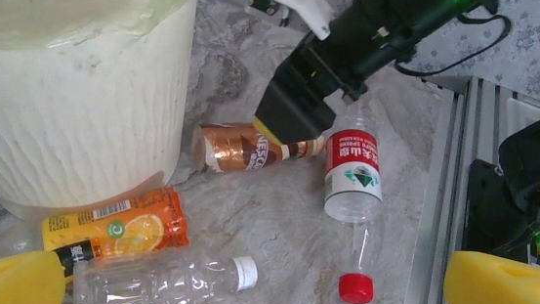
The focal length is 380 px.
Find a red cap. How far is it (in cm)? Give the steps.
Pixel: (354, 285)
Opposite edges: (339, 288), (373, 288)
Size in pixels = 373 - 339 = 34 px
Actual size ≈ 3.1 cm
Distance = focal length · actual size / size in pixels = 380 · 3.1 / 34 = 34.6 cm
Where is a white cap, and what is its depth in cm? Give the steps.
Pixel: (246, 266)
Opposite edges: (244, 257), (248, 288)
Size in pixels = √((248 - 244)² + (288 - 257)²) = 31 px
Actual size ≈ 2.8 cm
Distance = focal length · actual size / size in pixels = 380 · 2.8 / 31 = 34.3 cm
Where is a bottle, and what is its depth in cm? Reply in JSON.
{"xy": [129, 295], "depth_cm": 30.7}
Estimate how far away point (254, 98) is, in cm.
56.8
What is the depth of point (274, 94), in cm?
29.9
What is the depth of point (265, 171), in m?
0.481
